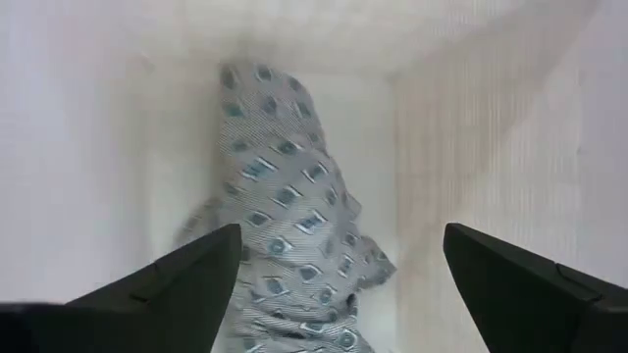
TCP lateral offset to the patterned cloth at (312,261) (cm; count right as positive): -1.4
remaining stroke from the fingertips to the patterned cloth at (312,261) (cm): 10.1
